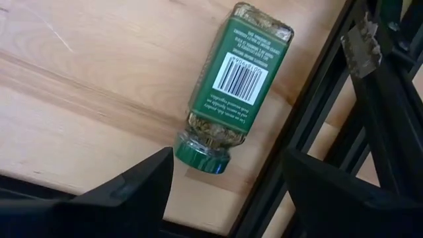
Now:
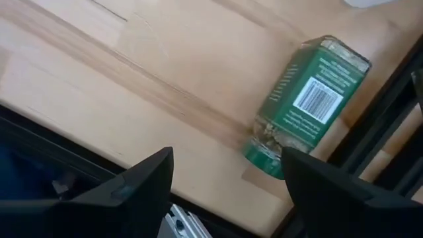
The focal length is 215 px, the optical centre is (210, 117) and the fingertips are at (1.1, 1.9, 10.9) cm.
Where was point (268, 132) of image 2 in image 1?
[192, 122]
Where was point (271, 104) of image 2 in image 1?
[196, 91]
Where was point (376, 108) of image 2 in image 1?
[313, 80]
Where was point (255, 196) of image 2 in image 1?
[205, 194]
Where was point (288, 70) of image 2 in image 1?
[211, 49]
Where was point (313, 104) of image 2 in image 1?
[236, 83]
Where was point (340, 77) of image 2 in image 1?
[260, 49]
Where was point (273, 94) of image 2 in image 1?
[199, 78]
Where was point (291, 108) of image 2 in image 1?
[212, 92]
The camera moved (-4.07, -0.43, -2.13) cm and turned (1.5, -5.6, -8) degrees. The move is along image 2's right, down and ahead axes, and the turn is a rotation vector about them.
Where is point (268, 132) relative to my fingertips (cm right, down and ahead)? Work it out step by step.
Same point in image 1: (192, 122)
Lens distortion: small
Without the rotation = (192, 122) rotated by (-1.5, 5.6, 8) degrees = (212, 127)
Disparity in x = 212 - 268 = -56 px
Pixels from centre = 212 - 210 = 2 px
Depth = (focal length × move right - pixels from centre × move ahead) / disparity = (215 × (-4.07) - 2 × (-2.13)) / (-56) = (-875.05 - (-4.26)) / (-56) = -870.79 / (-56) = 15.5 cm
Right of the camera = (x - centre x) × depth / focal length = (268 - 210) × 15.5 / 215 = 4.2 cm
Down from the camera = (y - centre y) × depth / focal length = (132 - 117) × 15.5 / 215 = 1.1 cm
From the fingertips = (right, down, depth) - fingertips = (4.2, 1.1, 15.5) - (1.1, 1.9, 10.9) = (3.1, -0.8, 4.6) cm
Between the fingers? no
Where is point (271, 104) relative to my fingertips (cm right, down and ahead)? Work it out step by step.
Same point in image 1: (196, 91)
Lens distortion: small
Without the rotation = (196, 91) rotated by (-1.5, 5.6, 8) degrees = (220, 96)
Disparity in x = 220 - 271 = -51 px
Pixels from centre = 220 - 210 = 10 px
Depth = (focal length × move right - pixels from centre × move ahead) / disparity = (215 × (-4.07) - 10 × (-2.13)) / (-51) = (-875.05 - (-21.3)) / (-51) = -853.75 / (-51) = 16.7 cm
Right of the camera = (x - centre x) × depth / focal length = (271 - 210) × 16.7 / 215 = 4.7 cm
Down from the camera = (y - centre y) × depth / focal length = (104 - 117) × 16.7 / 215 = -1.0 cm
From the fingertips = (right, down, depth) - fingertips = (4.7, -1.0, 16.7) - (1.1, 1.9, 10.9) = (3.6, -2.9, 5.8) cm
Between the fingers? no
